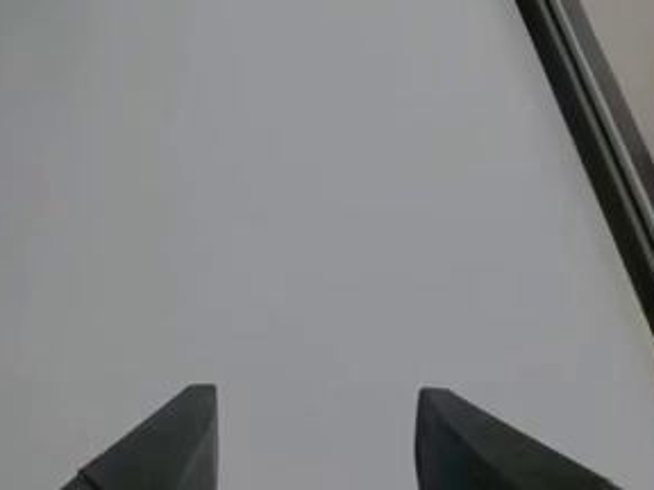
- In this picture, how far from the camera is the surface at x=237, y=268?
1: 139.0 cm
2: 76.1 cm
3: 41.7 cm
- 3
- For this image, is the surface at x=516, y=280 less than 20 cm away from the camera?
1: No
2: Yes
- 1
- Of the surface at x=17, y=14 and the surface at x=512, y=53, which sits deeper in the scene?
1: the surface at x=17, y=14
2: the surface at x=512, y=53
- 2
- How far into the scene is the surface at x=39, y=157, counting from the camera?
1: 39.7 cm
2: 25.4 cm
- 1
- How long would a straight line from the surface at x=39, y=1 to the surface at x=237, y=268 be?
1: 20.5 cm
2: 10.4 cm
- 1
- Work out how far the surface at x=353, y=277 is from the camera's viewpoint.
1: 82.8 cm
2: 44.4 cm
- 2
